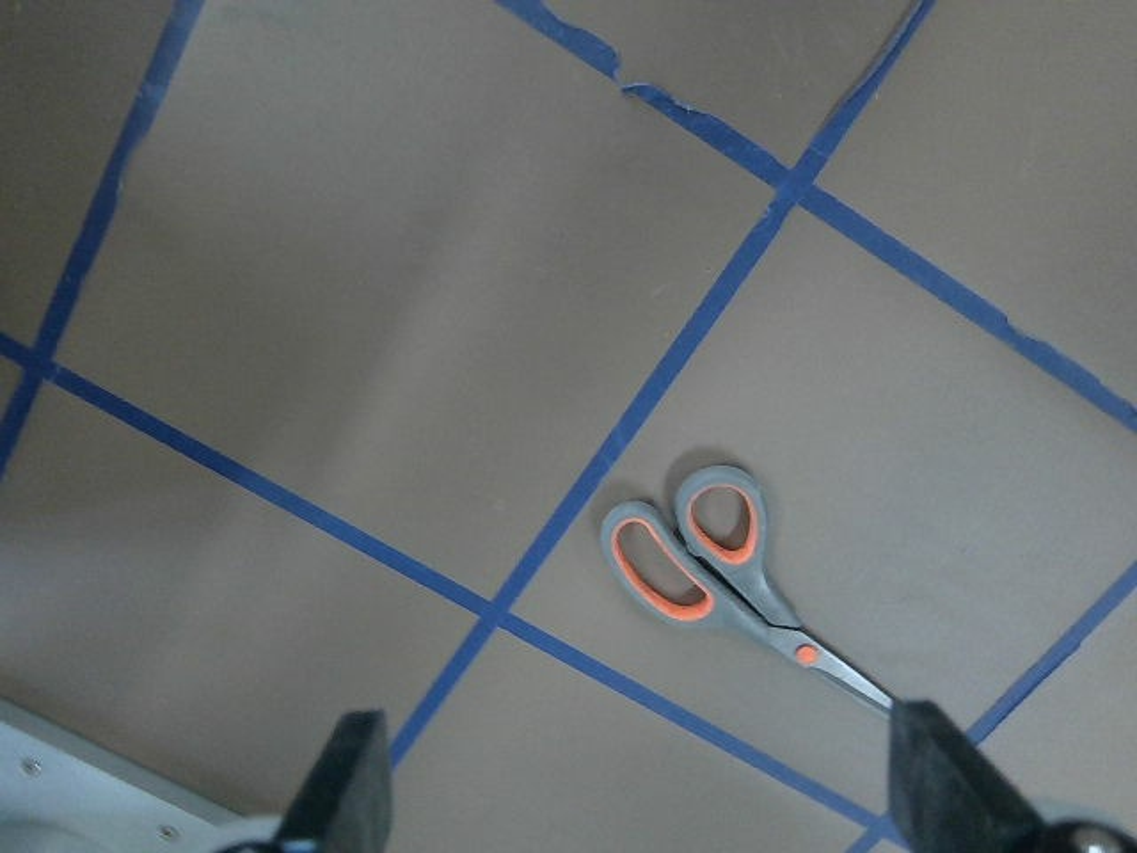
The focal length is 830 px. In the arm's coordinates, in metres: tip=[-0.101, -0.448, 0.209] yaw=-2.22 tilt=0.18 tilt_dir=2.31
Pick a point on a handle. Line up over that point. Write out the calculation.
Handle: at (739, 564)
Where the gripper would land: (617, 422)
Offset right in the picture ≈ 0.055 m
Offset up in the picture ≈ -0.065 m
Picture right, in the arm's axes = (cos(yaw), sin(yaw)) = (cos(-2.22), sin(-2.22)) = (-0.605, -0.797)
Picture up, in the arm's axes = (-sin(yaw), cos(yaw)) = (0.797, -0.605)
Move = offset right · picture right + offset up · picture up = 0.055 · (-0.605, -0.797) + (-0.065) · (0.797, -0.605) = (-0.085, -0.005) m
Target = tip + move = (-0.101, -0.448) + (-0.085, -0.005) = (-0.186, -0.453) m
Length of the move = √((-0.085)² + (-0.005)²) = 0.085 m
Lined up before the move (within 0.02 m)? 0.085 ≥ 0.02, so no
